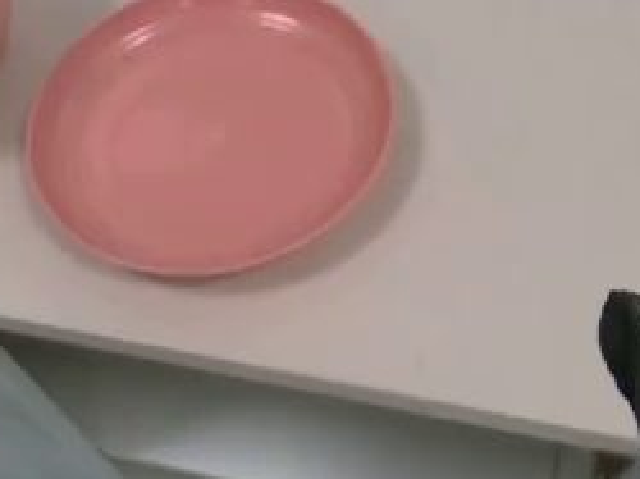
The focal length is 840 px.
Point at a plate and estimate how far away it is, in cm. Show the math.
Location: (208, 124)
Endpoints: (26, 128), (392, 128)
Size in the image = 392 − 26 = 366 px
Physical size ≈ 18.0 cm
Distance from the camera = focal length × physical size ÷ size in the image = 840 × 18.0 ÷ 366 = 41.3 cm
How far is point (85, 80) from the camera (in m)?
0.441
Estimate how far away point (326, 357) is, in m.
0.370
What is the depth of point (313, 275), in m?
0.391
